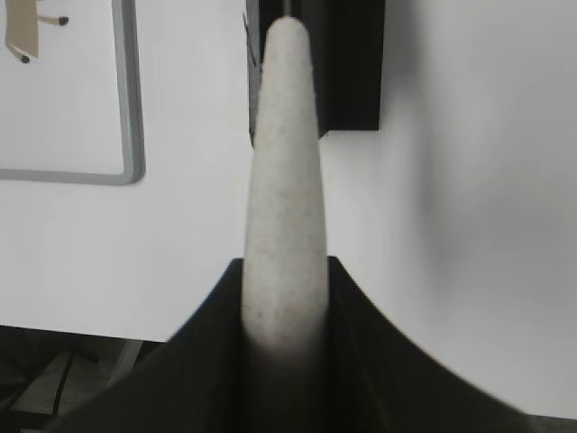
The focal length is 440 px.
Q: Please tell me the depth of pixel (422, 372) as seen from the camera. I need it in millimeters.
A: Roughly 69 millimeters from the viewpoint.
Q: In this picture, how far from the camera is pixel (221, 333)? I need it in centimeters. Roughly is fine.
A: Maybe 8 centimeters.
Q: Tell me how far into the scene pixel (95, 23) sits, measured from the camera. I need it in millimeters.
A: About 283 millimeters from the camera.
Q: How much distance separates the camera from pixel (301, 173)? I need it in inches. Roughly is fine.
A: The camera is 4 inches from pixel (301, 173).
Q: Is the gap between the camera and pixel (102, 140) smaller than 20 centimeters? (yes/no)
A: No
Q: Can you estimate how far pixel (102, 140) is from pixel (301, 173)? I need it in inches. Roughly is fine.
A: Looks like 10 inches.
